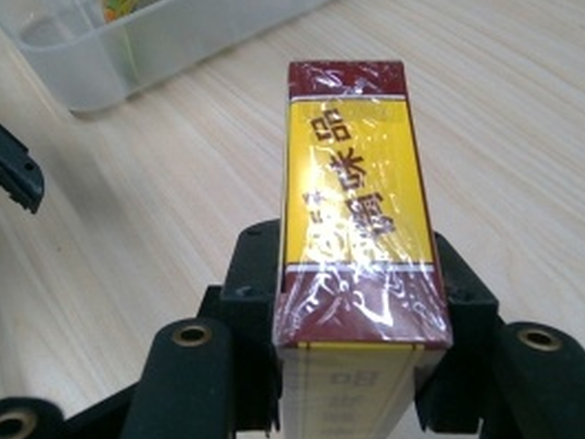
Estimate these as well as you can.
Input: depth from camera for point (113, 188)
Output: About 24.3 centimeters
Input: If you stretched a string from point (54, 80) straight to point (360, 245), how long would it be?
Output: About 23.4 centimeters
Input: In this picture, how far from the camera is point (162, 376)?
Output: About 6.0 centimeters
